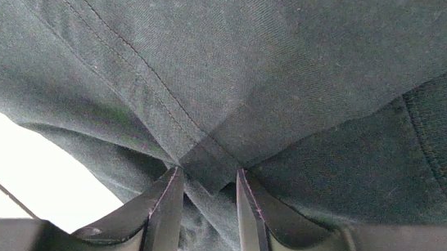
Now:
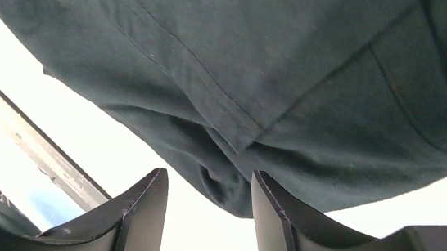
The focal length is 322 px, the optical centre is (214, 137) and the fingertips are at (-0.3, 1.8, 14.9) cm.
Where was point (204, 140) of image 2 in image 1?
[163, 177]
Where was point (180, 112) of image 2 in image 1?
[132, 142]
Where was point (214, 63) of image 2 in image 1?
[184, 86]
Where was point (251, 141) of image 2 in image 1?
[229, 181]
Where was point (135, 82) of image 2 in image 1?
[70, 98]
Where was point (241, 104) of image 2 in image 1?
[218, 139]
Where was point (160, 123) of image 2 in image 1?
[103, 153]
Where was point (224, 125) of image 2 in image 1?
[194, 162]
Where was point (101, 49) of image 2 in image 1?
[20, 48]
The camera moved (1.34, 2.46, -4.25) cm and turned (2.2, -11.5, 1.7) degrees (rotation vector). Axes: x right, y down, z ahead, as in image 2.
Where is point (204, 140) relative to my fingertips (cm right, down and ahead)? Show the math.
Same point in image 1: (163, 177)
Lens distortion: small
Without the rotation = (163, 177) rotated by (-2.2, 11.5, -1.7) degrees = (229, 190)
Shift in y = 190 − 140 = 50 px
Pixels from centre = 190 − 137 = 53 px
Depth = (focal length × move down − pixels from centre × move ahead) / shift = (322 × 2.46 − 53 × (-4.25)) / 50 = (792.12 − (-225.25)) / 50 = 1017.37 / 50 = 20.3 cm
Right of the camera = (x − centre x) × depth / focal length = (204 − 214) × 20.3 / 322 = -0.6 cm
Down from the camera = (y − centre y) × depth / focal length = (140 − 137) × 20.3 / 322 = 0.2 cm
Offset = (right, down, depth) − fingertips = (-0.6, 0.2, 20.3) − (-0.3, 1.8, 14.9) = (-0.3, -1.6, 5.4) cm
If I closed now, would that point be between the fingertips? no
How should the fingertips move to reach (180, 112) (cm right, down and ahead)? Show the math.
Same point in image 1: (132, 142)
Lens distortion: small
Without the rotation = (132, 142) rotated by (-2.2, 11.5, -1.7) degrees = (199, 156)
Shift in y = 156 − 112 = 44 px
Pixels from centre = 156 − 137 = 19 px
Depth = (focal length × move down − pixels from centre × move ahead) / shift = (322 × 2.46 − 19 × (-4.25)) / 44 = (792.12 − (-80.75)) / 44 = 872.87 / 44 = 19.8 cm
Right of the camera = (x − centre x) × depth / focal length = (180 − 214) × 19.8 / 322 = -2.1 cm
Down from the camera = (y − centre y) × depth / focal length = (112 − 137) × 19.8 / 322 = -1.5 cm
Offset = (right, down, depth) − fingertips = (-2.1, -1.5, 19.8) − (-0.3, 1.8, 14.9) = (-1.8, -3.3, 4.9) cm
If I closed now, would that point be between the fingertips? no
